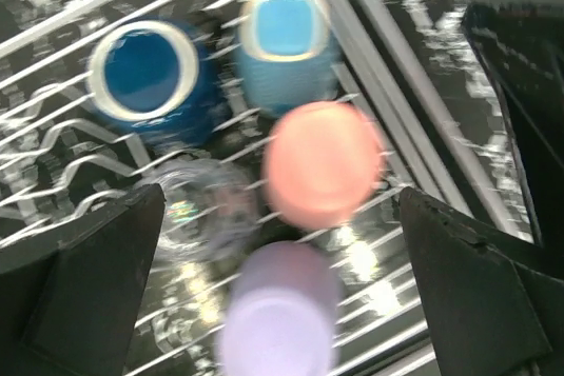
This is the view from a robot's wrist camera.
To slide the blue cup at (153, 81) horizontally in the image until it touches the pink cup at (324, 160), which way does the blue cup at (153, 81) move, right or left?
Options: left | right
right
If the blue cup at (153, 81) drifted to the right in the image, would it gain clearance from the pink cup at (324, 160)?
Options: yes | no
no
